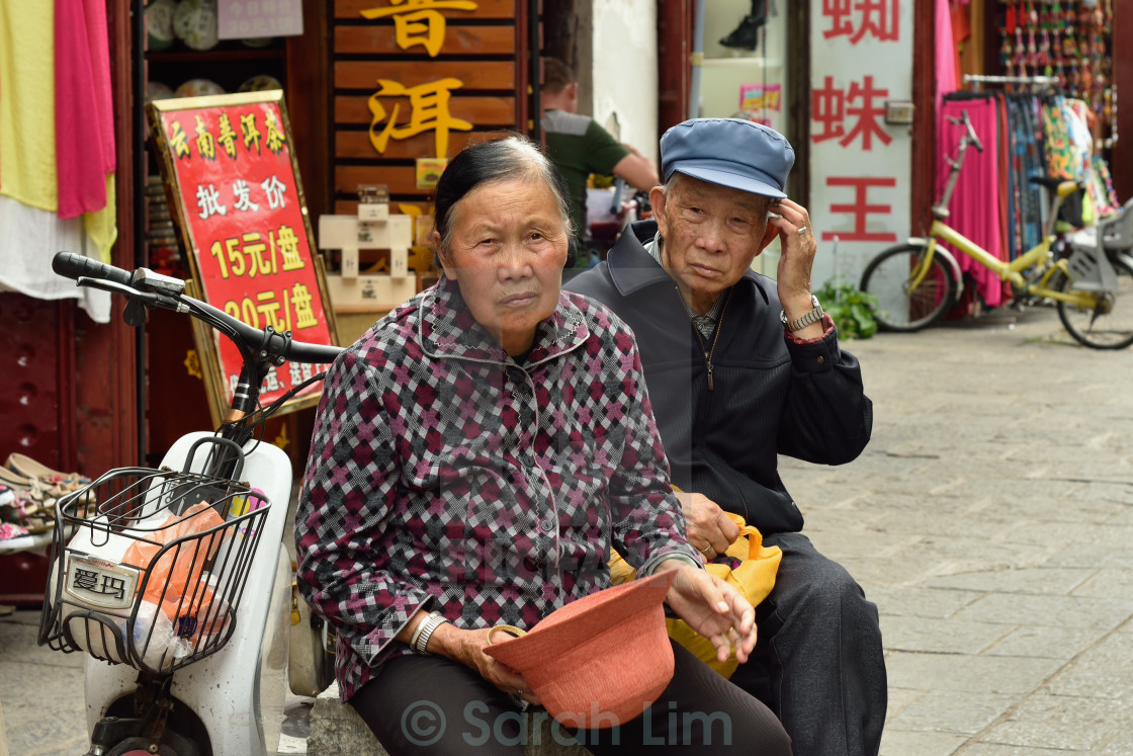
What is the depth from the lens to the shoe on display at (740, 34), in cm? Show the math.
Opposite edges: (747, 15), (735, 48)
True size across the view ≈ 26.8 cm
Apparent size = √((747 - 735)² + (48 - 15)²) = 35 px
Focal length ≈ 1390 px
Distance = focal length · true size / apparent size = 1390 · 26.8 / 35 = 1064.3 cm
